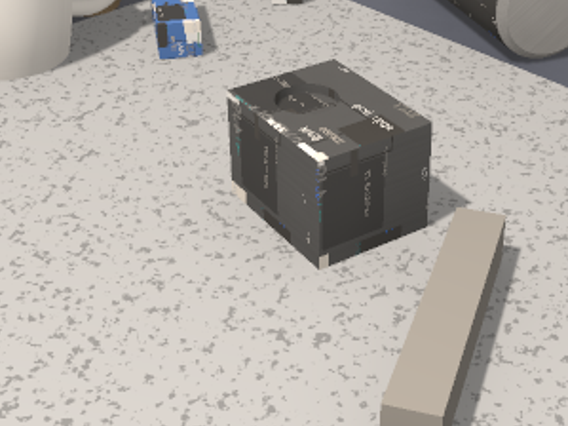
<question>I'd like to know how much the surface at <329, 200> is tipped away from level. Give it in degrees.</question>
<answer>90°.</answer>
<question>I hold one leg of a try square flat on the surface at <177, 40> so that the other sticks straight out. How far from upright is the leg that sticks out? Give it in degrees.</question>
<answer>90°.</answer>
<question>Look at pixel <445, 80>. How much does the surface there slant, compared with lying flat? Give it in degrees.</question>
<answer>0°.</answer>
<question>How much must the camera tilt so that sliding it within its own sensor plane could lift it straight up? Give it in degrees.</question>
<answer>34°.</answer>
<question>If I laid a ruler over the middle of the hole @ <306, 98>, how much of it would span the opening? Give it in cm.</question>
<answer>3 cm.</answer>
